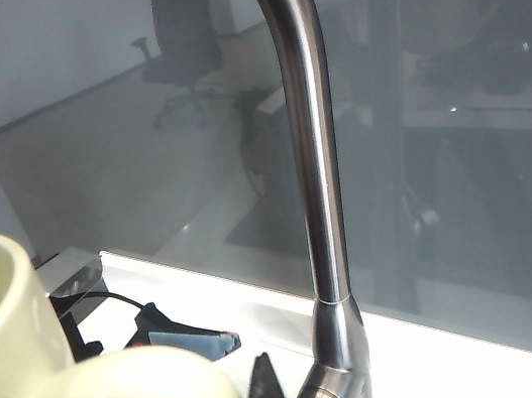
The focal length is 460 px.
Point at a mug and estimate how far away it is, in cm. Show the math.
Location: (443, 13)
Endpoints: (401, 5), (499, 5)
Size in pixels = 499 - 401 = 98 px
Physical size: about 5.2 cm
Depth = focal length * physical size / size in pixels = 460 * 5.2 / 98 = 24.4 cm
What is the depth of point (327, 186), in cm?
26.5
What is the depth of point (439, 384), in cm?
38.6
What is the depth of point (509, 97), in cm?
27.0
